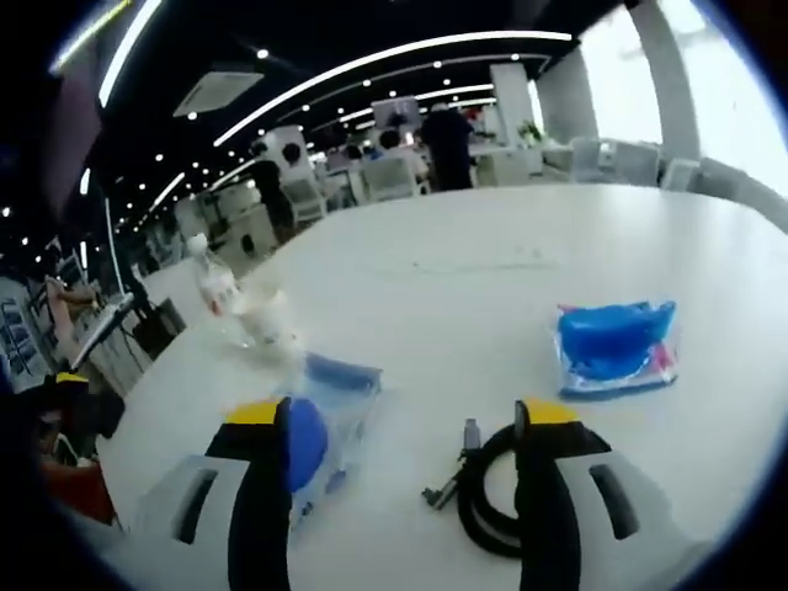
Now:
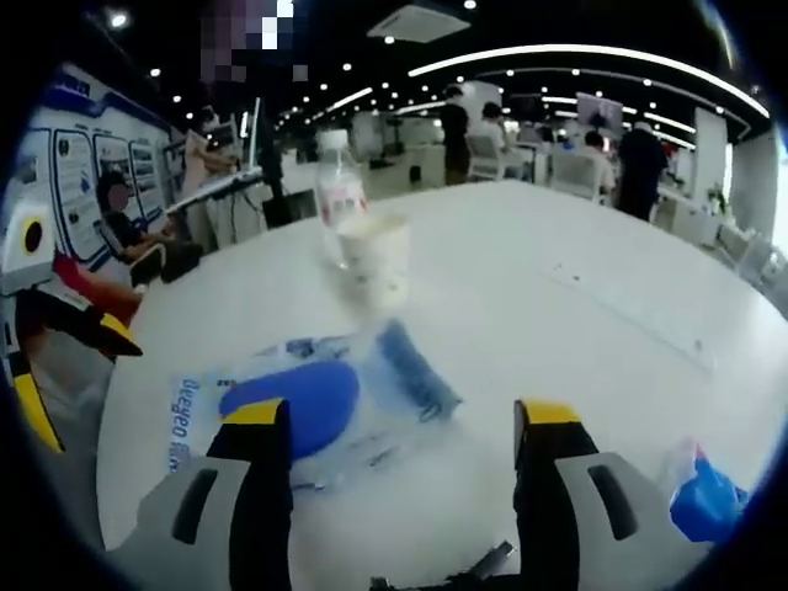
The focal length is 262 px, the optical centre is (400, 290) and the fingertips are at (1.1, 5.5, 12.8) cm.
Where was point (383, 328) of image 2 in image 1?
[305, 363]
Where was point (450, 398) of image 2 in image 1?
[373, 371]
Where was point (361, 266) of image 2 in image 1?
[264, 331]
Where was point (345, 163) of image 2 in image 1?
[209, 257]
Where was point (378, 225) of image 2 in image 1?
[262, 295]
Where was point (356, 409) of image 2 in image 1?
[325, 424]
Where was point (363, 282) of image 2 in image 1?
[272, 342]
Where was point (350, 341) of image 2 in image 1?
[286, 389]
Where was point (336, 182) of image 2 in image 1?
[213, 277]
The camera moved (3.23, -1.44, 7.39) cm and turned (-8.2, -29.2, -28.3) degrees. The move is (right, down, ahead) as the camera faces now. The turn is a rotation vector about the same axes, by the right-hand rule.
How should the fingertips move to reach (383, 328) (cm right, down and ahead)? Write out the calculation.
Same point in image 1: (305, 363)
Lens distortion: too large to triangulate
Depth by eye ~ 21.8 cm
Right of the camera = (x - centre x) * depth / focal length = (383 - 400) * 21.8 / 262 = -1.4 cm
Down from the camera = (y - centre y) * depth / focal length = (328 - 290) * 21.8 / 262 = 3.2 cm
From the fingertips = (right, down, depth) - fingertips = (-1.4, 3.2, 21.8) - (1.1, 5.5, 12.8) = (-2.5, -2.3, 9.0) cm
Between the fingers? no
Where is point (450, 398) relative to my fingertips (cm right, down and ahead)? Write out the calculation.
Same point in image 1: (373, 371)
Lens distortion: too large to triangulate
Depth by eye ~ 13.5 cm
Right of the camera ~ 2.8 cm
Down from the camera ~ 6.0 cm
From the fingertips = (right, down, depth) - fingertips = (2.8, 6.0, 13.5) - (1.1, 5.5, 12.8) = (1.7, 0.5, 0.7) cm
Between the fingers? maybe
